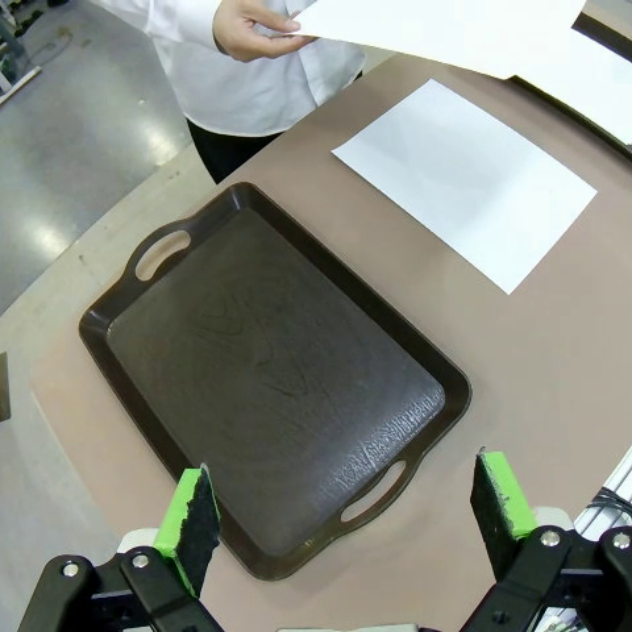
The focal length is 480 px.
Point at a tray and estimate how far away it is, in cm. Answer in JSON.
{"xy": [257, 362], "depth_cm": 52.0}
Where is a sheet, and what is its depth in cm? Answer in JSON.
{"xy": [479, 184], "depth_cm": 56.6}
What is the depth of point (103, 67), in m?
2.22
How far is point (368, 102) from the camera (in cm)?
64.2
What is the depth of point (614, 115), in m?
0.57
